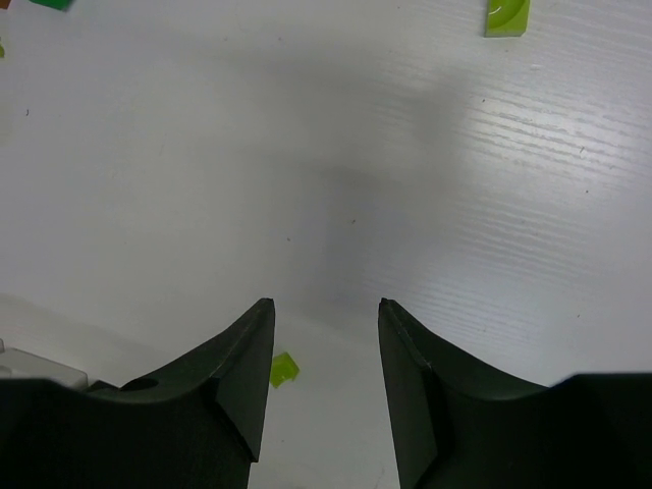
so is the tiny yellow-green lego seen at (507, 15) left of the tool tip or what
No
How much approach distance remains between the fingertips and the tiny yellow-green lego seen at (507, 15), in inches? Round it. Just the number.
4
